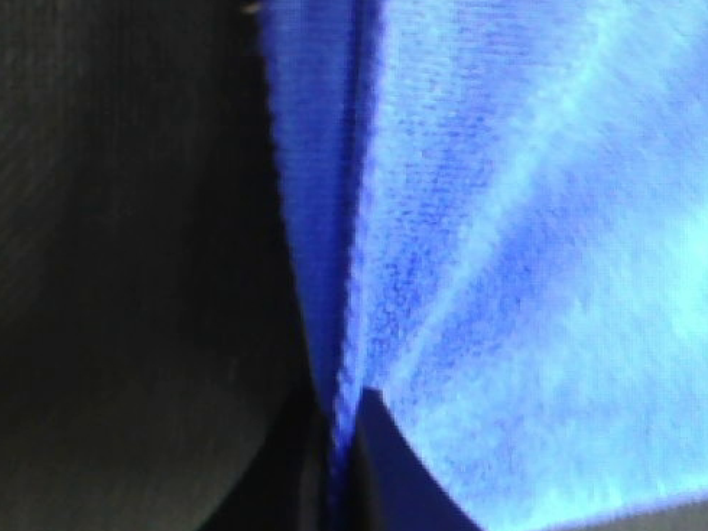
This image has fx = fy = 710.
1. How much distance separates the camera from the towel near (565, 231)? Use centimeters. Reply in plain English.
In camera coordinates, the towel near (565, 231) has a depth of 13.2 centimetres.
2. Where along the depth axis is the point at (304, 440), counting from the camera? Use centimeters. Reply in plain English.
The camera depth at the point at (304, 440) is 9.7 centimetres.
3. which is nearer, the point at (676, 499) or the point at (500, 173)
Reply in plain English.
When the point at (676, 499) and the point at (500, 173) are compared by distance to the camera, the closer is the point at (500, 173).
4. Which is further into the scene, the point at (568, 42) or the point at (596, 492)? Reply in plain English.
Of the point at (568, 42) and the point at (596, 492), the more distant from the viewpoint is the point at (596, 492).
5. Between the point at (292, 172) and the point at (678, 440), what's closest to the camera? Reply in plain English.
In the comparison between the point at (292, 172) and the point at (678, 440), the closer to the camera is the point at (292, 172).
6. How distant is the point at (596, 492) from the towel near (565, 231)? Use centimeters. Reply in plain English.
In the real scene, the towel near (565, 231) and the point at (596, 492) are separated by 6.3 centimetres, point to point.
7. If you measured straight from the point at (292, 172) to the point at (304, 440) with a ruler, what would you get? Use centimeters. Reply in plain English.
Straight-line distance, the point at (292, 172) to the point at (304, 440): 4.1 centimetres.
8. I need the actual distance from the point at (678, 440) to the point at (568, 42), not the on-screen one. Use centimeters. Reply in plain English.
Measured in 3D, the distance from the point at (678, 440) to the point at (568, 42) is 9.4 centimetres.
